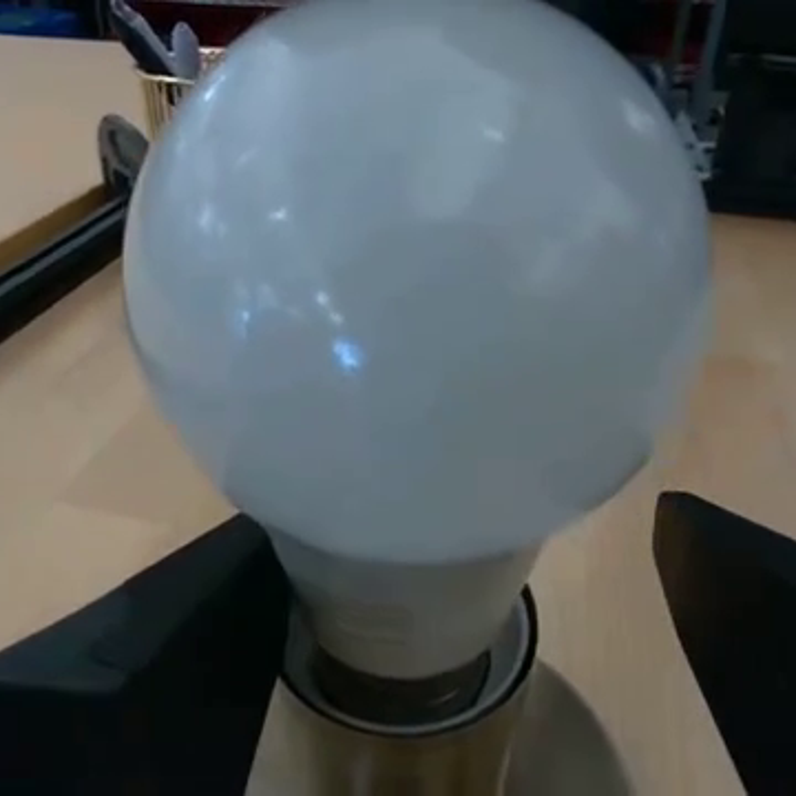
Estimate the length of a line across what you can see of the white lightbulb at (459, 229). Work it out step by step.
Actual size ≈ 5.6 cm
Endpoints: (229, 496), (614, 51)
Size in pixels = √((614 - 229)² + (496 - 51)²) = 588 px
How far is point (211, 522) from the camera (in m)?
0.23
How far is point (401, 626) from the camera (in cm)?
8.5
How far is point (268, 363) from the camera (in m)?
0.06
